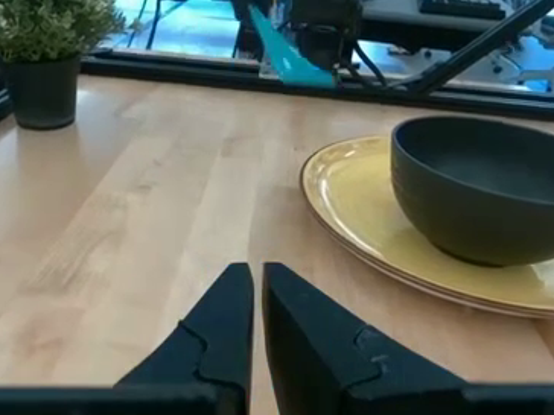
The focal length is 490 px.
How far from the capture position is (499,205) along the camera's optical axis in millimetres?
302

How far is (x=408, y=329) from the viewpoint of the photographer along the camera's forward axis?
1.044 ft

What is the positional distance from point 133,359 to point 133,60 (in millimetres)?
577

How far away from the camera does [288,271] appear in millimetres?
102

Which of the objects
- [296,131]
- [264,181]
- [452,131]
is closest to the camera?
[452,131]

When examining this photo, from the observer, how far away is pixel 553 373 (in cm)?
30.2

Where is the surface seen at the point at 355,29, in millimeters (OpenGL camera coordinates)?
(103, 241, -680)

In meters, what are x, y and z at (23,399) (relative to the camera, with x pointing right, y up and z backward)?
(-0.018, -0.014, -0.033)

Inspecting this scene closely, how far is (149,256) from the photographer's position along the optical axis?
1.139 ft

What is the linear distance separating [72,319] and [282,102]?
18.01 inches

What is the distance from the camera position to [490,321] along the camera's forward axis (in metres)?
0.334

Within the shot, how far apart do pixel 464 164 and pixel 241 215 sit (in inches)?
7.31

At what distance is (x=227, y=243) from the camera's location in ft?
1.221

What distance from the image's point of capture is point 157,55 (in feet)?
2.471

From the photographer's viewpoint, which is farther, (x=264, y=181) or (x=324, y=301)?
(x=264, y=181)

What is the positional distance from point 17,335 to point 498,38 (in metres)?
0.656

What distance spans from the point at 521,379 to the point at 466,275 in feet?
0.253

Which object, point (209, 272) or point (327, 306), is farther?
point (209, 272)

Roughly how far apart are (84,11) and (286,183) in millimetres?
248

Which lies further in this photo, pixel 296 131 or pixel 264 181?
pixel 296 131

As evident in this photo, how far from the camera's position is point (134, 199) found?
41.2 cm

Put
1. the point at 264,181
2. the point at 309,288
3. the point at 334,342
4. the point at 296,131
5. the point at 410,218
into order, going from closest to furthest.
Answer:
the point at 334,342, the point at 309,288, the point at 410,218, the point at 264,181, the point at 296,131

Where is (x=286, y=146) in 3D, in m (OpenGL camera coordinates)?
(0.009, 0.066, -0.543)
